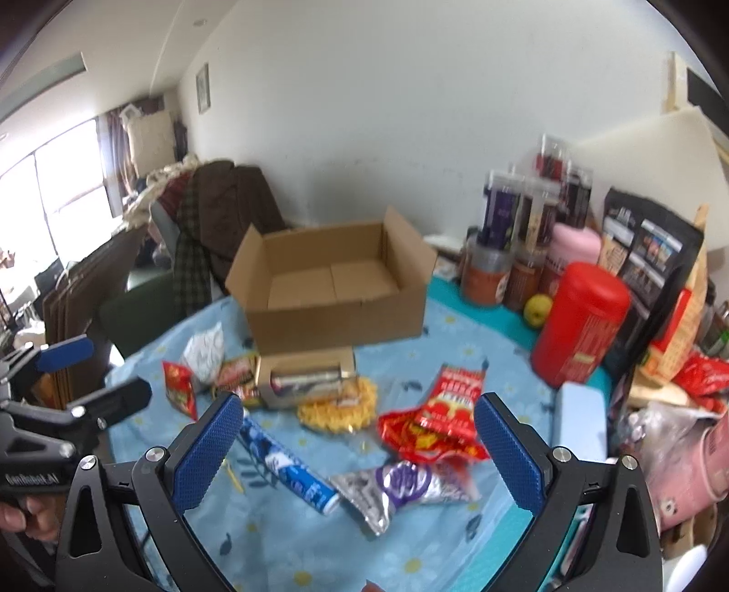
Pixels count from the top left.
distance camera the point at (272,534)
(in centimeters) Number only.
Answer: 18.6
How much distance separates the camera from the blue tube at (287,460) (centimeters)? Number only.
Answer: 22.8
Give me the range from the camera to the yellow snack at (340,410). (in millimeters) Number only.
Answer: 275
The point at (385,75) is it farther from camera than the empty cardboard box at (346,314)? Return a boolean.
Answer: true
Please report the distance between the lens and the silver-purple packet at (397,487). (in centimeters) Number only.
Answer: 19.5
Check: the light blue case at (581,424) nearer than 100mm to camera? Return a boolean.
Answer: false
